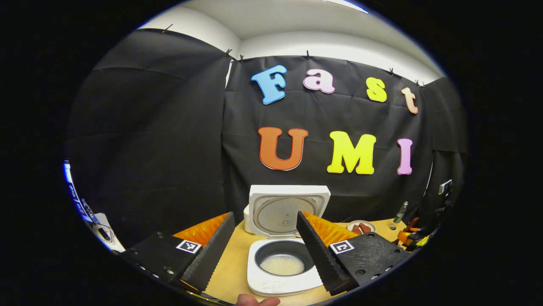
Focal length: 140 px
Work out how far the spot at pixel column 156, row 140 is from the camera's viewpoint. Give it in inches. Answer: roughly 18 inches
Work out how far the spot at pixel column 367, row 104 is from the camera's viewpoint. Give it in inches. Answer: roughly 26 inches
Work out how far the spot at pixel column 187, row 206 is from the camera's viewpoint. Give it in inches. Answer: roughly 23 inches
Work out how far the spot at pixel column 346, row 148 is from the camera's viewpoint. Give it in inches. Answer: roughly 29 inches
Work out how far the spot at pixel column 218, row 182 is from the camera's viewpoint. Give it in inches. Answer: roughly 32 inches
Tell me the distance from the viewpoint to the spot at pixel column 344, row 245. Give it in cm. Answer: roughly 6 centimetres
